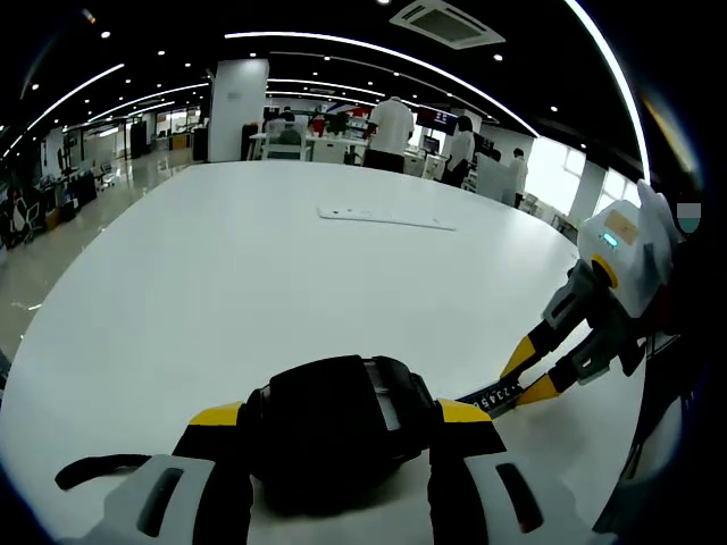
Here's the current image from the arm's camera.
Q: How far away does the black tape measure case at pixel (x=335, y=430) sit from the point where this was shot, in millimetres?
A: Approx. 74 millimetres
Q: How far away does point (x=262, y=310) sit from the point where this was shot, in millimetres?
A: Approx. 205 millimetres
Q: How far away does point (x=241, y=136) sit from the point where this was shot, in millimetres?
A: Approx. 3936 millimetres
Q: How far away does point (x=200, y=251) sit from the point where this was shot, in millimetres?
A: Approx. 259 millimetres
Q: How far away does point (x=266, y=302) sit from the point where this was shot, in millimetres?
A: Approx. 213 millimetres
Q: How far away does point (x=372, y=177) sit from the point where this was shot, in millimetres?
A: Approx. 721 millimetres
